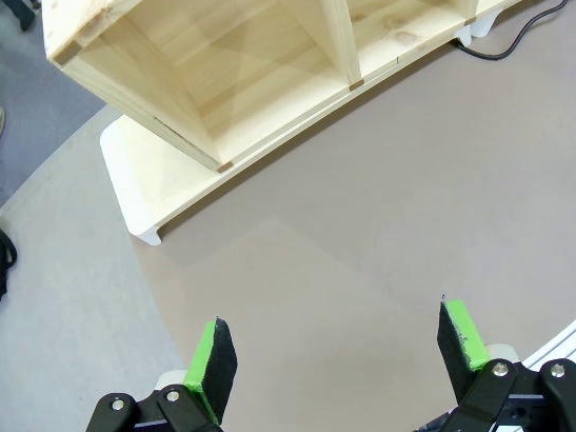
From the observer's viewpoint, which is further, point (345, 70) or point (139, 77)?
point (345, 70)

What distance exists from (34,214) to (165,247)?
1.697 m

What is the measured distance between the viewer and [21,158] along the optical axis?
1.880 m

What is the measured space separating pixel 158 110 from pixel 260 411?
38.9 cm

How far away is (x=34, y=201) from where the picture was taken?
176.7cm

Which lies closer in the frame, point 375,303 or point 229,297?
point 375,303

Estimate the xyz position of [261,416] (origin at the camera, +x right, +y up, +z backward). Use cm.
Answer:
(-3.6, -26.7, -46.0)

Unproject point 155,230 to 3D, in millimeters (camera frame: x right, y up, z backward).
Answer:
(-182, -20, -503)

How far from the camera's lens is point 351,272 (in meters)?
0.467

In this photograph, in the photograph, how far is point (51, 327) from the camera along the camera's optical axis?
1.583 m

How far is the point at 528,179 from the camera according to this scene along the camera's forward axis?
424 millimetres

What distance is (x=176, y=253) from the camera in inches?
21.05

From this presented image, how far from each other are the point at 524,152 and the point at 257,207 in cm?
36.9

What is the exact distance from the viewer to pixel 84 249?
1599 mm

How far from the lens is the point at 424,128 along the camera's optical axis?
1.550 ft

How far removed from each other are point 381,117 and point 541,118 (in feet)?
0.753

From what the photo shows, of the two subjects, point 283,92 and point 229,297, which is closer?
point 283,92
